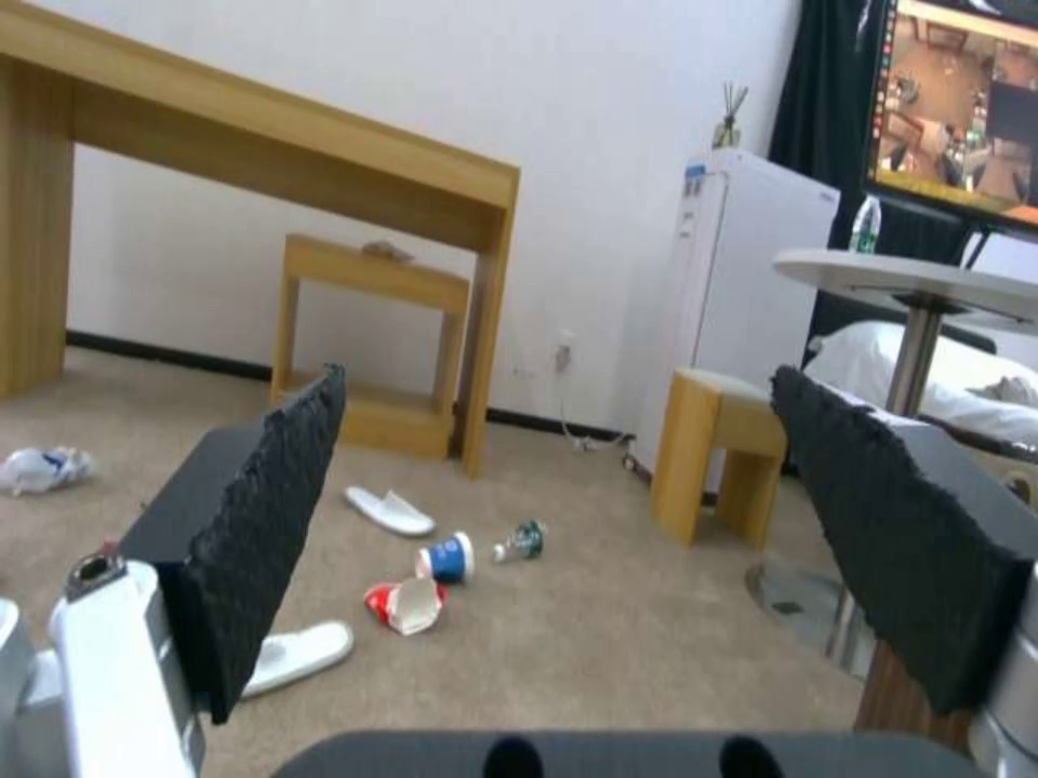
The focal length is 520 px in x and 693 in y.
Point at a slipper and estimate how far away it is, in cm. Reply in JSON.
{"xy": [395, 514], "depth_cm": 129.9}
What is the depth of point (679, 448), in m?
1.736
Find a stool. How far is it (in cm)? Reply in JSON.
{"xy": [715, 412], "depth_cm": 163.7}
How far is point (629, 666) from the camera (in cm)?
106.3
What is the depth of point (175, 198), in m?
1.923
